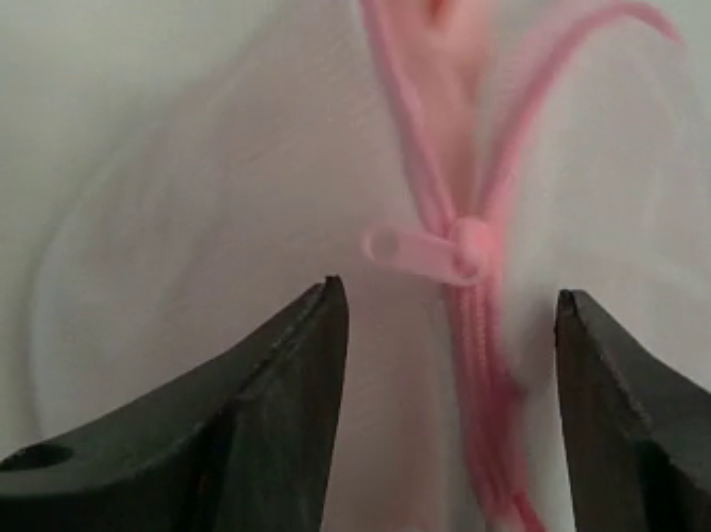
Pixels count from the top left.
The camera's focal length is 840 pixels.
[INFO] the point at column 282, row 501 z-depth: 4.3 inches
[INFO] range to the point at column 290, row 250: 7.7 inches
[INFO] depth reading for the point at column 137, row 481: 2.7 inches
